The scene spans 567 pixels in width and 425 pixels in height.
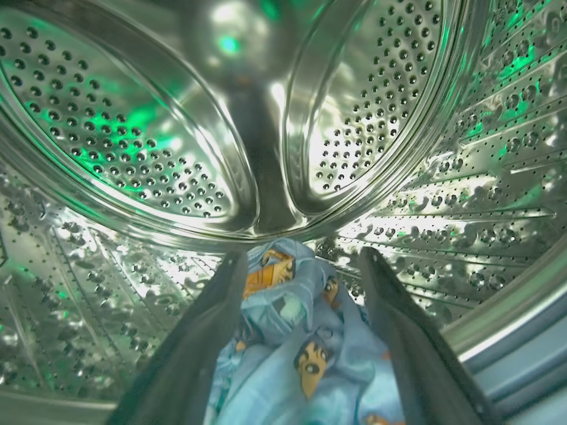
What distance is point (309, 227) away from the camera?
0.440m

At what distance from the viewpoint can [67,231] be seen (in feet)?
1.096

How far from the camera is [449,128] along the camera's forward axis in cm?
33.4

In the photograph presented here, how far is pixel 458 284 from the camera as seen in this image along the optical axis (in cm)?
27.2

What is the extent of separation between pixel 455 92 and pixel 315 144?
18.1cm

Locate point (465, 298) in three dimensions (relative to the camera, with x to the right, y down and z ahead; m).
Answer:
(0.169, 0.081, 0.258)

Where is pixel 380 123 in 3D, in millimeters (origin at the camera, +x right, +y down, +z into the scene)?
(126, -117, 371)

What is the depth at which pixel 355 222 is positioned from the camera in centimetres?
41.0

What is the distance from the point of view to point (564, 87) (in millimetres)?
214

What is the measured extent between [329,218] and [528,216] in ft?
0.813

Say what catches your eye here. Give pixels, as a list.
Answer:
- blue garment (295, 331)

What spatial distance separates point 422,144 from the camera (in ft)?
1.214

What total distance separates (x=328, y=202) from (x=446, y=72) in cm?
22.3

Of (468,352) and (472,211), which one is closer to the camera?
(468,352)

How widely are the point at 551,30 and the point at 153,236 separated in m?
0.482

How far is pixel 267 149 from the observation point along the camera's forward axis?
0.372 m

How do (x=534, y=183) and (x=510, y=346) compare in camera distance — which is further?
(x=534, y=183)

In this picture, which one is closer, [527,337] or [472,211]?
[527,337]
